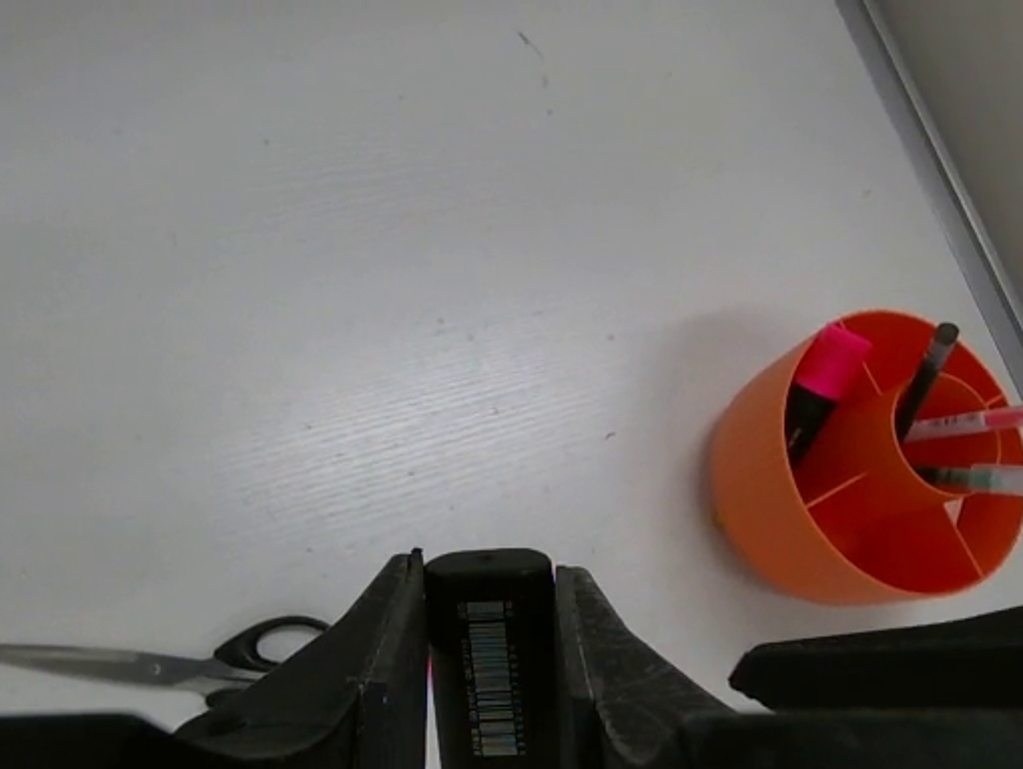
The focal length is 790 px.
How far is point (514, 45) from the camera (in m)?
0.495
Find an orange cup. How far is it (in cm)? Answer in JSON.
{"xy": [851, 531], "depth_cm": 41.2}
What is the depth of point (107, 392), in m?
0.381
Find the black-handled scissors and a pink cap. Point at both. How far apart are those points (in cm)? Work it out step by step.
Black-handled scissors: pixel (235, 663), depth ≈ 36.8 cm
Pink cap: pixel (837, 352), depth ≈ 38.3 cm
Gap across the image ≈ 32.5 cm
Depth gap = 38.3 - 36.8 = 1.5 cm
Straight-line distance = √(gap across the image² + depth gap²) = √(32.5² + 1.5²) = 32.5 cm
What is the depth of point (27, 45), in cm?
40.9
